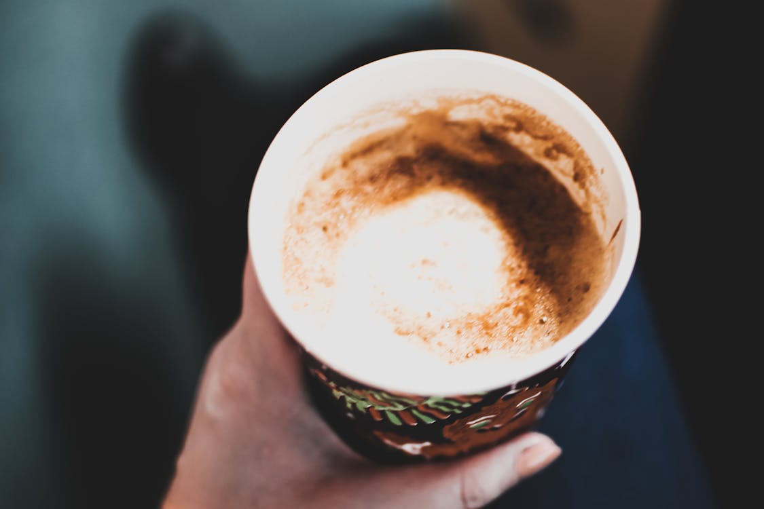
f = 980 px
The physical width of the cup of coffee near x=441, y=248 comes out to 10 cm.
The estimated width of the cup rim near x=525, y=363 is 8 cm.
The cup rim near x=525, y=363 sits 21 cm from the camera.
